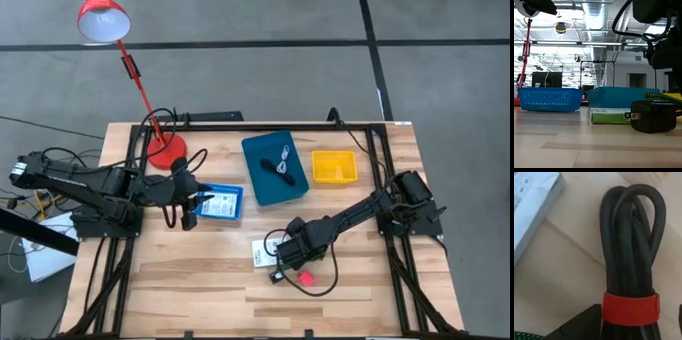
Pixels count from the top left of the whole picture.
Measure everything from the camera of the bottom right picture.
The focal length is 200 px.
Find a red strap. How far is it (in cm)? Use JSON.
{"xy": [632, 309], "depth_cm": 9.3}
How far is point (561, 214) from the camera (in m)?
0.109
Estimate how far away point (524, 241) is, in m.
0.099
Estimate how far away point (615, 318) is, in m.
0.094
